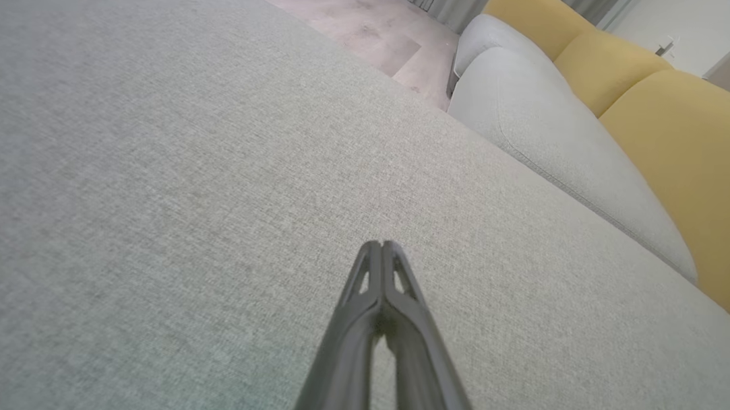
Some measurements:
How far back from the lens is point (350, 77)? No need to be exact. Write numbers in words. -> thirteen inches
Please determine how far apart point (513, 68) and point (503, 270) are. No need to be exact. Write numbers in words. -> forty-one inches
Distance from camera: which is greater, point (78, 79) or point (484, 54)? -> point (484, 54)
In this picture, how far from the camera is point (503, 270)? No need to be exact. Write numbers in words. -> eight inches
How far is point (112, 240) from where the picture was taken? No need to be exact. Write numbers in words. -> five inches
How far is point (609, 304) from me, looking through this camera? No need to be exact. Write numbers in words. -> nine inches
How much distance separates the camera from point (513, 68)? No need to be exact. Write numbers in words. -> forty-one inches
